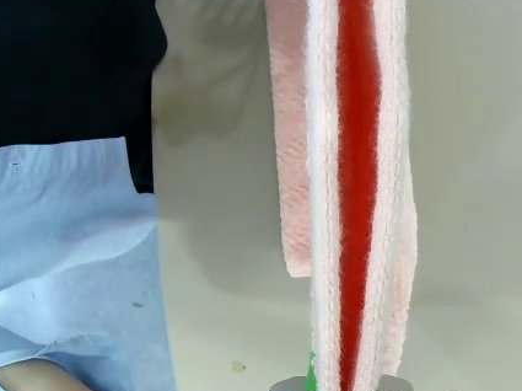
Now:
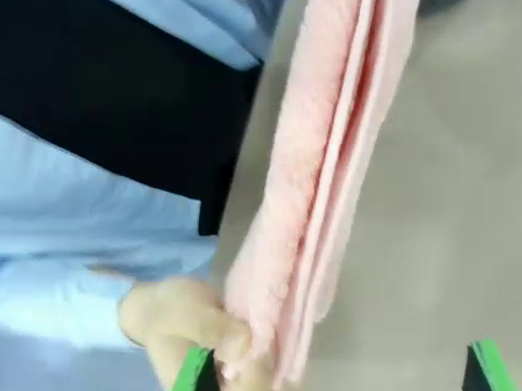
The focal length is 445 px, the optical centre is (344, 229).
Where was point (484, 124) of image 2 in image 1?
[457, 16]
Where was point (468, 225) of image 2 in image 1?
[461, 148]
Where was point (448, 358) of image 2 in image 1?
[465, 306]
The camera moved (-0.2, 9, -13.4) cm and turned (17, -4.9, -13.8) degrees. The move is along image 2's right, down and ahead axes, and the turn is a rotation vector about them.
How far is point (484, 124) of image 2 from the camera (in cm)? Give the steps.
Match in image 1: (457, 16)
Lens distortion: too large to triangulate
Estimated depth ~ 58.7 cm
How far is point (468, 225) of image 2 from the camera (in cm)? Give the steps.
Match in image 1: (461, 148)
Lens distortion: small
Corrected for the turn = (461, 148) rotated by (-17, 4.9, 13.8) degrees = (503, 315)
Shift in y = 315 - 225 = 90 px
Pixels from centre = 315 - 229 = 86 px
Depth = (focal length * move down - pixels from centre * move ahead) / shift = (445 * 9 - 86 * (-13.4)) / 90 = (4005 - (-1152.4)) / 90 = 5157.4 / 90 = 57.3 cm
